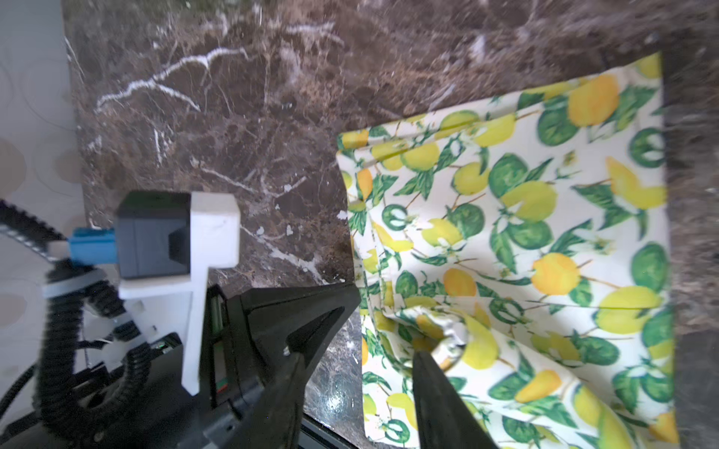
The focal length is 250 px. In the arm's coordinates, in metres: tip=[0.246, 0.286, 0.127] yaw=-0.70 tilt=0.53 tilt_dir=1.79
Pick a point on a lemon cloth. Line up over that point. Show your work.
Lemon cloth: at (507, 194)
Spot straight below the gripper: (416, 279)
Gap right in the picture ≈ 0.051 m
Gap up in the picture ≈ 0.059 m
Picture right, in the arm's axes = (cos(yaw), sin(yaw)) = (cos(-0.70), sin(-0.70)) = (0.765, -0.644)
Picture up, in the arm's axes = (-sin(yaw), cos(yaw)) = (0.644, 0.765)
Move = gap right × picture right + gap up × picture up = 0.051 × (0.765, -0.644) + 0.059 × (0.644, 0.765) = (0.077, 0.012) m
New position = tip + move = (0.246, 0.286) + (0.077, 0.012) = (0.323, 0.298) m
Distance to move = √(0.077² + 0.012²) = 0.078 m
Already lined up (within 0.02 m)? 0.078 ≥ 0.02, so no
